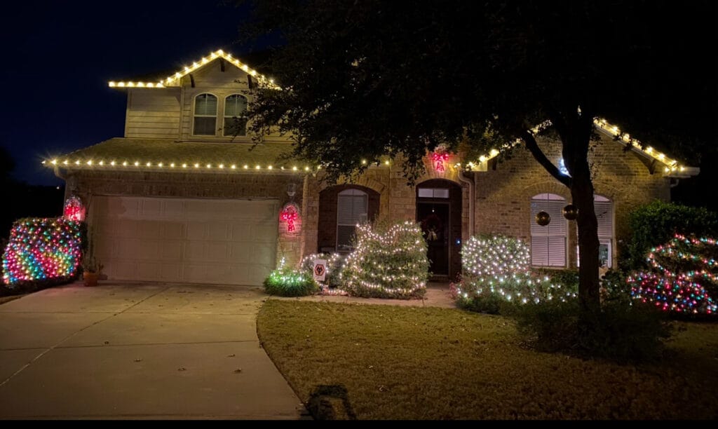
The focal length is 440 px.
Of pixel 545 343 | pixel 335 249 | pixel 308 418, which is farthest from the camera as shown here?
pixel 335 249

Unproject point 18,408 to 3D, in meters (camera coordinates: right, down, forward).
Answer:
(-2.95, 1.68, 3.77)

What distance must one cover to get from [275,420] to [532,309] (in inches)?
151

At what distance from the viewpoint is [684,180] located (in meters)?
16.0

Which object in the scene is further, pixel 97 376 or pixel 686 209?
pixel 686 209

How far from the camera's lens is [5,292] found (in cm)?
913

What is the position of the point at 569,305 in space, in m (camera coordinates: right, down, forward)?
(2.83, 1.22, 5.86)

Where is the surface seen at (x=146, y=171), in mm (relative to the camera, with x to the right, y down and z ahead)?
(-5322, -1078, 10883)

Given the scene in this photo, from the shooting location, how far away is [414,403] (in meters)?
3.99

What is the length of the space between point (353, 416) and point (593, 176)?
27.3 feet

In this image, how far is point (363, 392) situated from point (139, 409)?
6.57 feet

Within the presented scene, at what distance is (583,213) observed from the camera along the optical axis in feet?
20.6

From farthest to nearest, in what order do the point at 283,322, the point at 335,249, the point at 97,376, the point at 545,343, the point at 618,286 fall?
1. the point at 335,249
2. the point at 618,286
3. the point at 283,322
4. the point at 545,343
5. the point at 97,376

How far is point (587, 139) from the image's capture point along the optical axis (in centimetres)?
633

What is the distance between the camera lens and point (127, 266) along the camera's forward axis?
36.1 ft

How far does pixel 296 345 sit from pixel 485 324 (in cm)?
342

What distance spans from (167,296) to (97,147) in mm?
5152

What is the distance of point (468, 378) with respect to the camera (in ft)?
15.4

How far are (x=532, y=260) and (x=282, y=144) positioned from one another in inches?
291

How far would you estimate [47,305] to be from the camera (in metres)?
8.03

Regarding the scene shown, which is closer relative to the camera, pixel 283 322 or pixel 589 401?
pixel 589 401

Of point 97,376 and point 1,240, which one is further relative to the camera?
point 1,240

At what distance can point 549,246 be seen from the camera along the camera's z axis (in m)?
11.2
